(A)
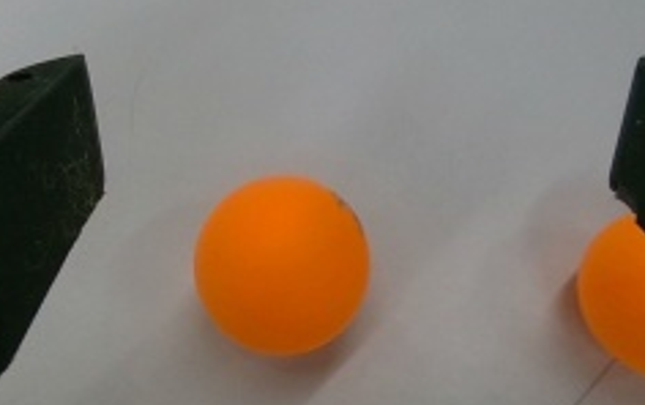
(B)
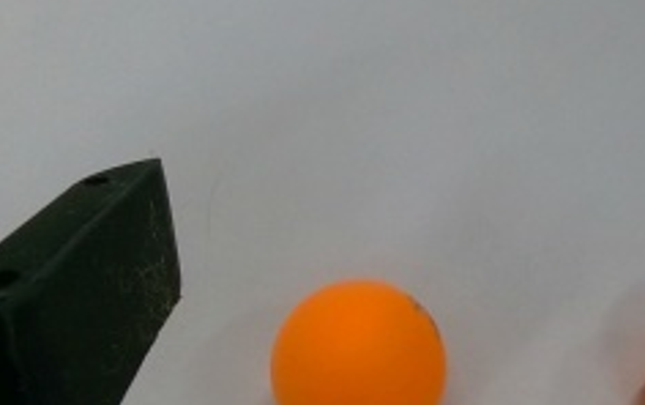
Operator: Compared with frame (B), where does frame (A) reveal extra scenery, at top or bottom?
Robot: Bottom
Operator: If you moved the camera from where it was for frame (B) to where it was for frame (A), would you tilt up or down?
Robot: Down
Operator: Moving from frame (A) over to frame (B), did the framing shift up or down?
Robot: Up
